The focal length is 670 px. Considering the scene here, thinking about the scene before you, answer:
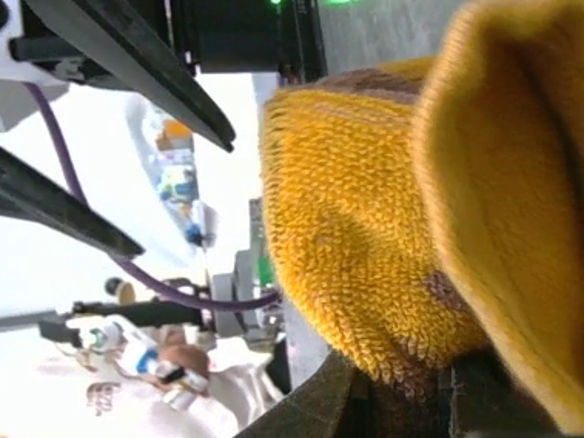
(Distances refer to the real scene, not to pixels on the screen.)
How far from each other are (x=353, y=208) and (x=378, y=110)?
17 mm

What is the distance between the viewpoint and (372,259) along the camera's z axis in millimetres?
109

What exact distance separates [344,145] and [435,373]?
0.040 meters

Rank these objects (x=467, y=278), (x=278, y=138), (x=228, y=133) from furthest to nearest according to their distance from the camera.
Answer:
1. (x=228, y=133)
2. (x=278, y=138)
3. (x=467, y=278)

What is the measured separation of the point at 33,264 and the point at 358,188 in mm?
2634

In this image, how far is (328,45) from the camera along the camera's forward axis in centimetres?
38.3

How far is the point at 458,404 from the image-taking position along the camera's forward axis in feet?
0.289

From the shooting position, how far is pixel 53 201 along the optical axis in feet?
0.537

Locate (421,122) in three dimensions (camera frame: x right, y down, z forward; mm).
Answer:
(19, -14, 96)

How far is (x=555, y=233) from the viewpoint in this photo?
95 mm

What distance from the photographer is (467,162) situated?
9.5cm

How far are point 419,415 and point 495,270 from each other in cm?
3.0

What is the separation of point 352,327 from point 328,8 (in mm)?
294

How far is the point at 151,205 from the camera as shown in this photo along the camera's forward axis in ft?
8.604

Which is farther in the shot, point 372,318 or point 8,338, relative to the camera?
point 8,338

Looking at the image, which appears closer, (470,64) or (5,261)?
(470,64)

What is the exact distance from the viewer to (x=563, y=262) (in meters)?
0.094

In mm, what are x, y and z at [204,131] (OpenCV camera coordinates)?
(-21, -22, 181)

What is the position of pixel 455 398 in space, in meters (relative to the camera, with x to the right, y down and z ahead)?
(0.023, 0.025, 0.091)

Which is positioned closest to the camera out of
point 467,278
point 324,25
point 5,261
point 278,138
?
point 467,278

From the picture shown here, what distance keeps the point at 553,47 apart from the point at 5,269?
268.4 centimetres

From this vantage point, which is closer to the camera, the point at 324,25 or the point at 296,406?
the point at 296,406

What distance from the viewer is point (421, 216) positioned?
0.345ft
